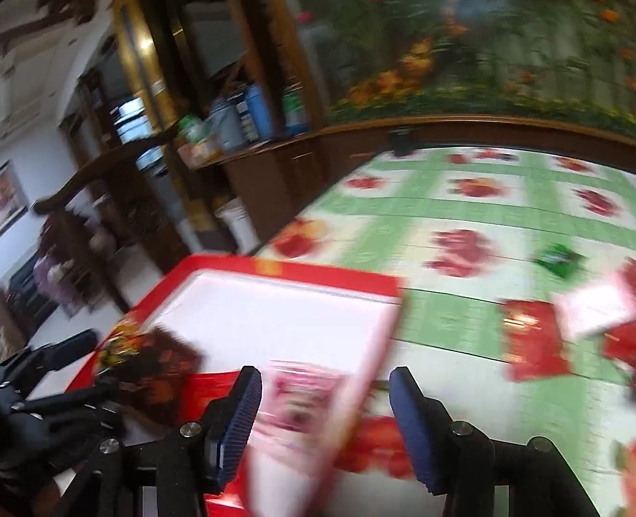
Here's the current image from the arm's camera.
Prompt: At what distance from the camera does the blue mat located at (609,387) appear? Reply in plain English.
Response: This image doesn't seem to have a blue mat in it.

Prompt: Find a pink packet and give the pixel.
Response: (301,397)

